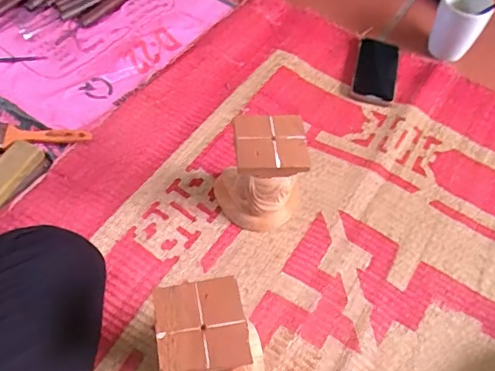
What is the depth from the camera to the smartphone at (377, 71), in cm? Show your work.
Edges: (382, 41), (370, 103)
Actual size across the line of sight ≈ 10.8 cm
Size in the image = √((382 - 370)² + (103 - 41)²) = 63 px
Focal length ≈ 470 px
Distance from the camera = focal length × actual size / size in the image = 470 × 10.8 / 63 = 80.6 cm
